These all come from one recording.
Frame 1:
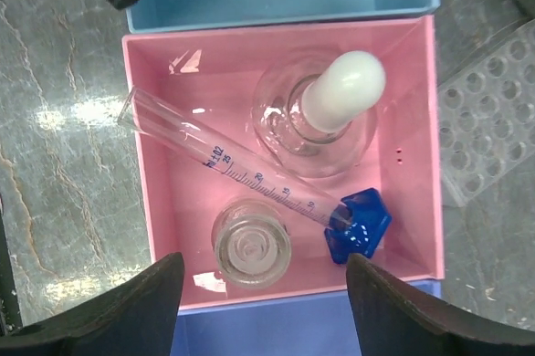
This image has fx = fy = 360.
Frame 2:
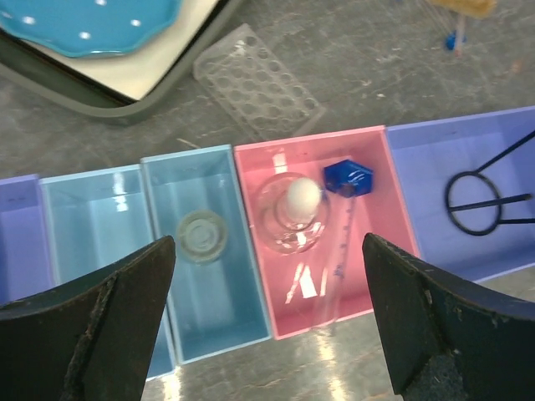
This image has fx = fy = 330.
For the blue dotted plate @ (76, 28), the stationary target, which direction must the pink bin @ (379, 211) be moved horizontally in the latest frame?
Left
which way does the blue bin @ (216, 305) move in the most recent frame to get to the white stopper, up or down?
Up
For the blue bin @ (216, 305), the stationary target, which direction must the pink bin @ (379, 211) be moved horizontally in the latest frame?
Left
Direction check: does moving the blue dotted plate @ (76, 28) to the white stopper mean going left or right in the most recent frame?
Right
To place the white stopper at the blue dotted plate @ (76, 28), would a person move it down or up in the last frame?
Up
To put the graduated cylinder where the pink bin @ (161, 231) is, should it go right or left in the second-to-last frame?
Left
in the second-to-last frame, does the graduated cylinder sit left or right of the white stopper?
Left
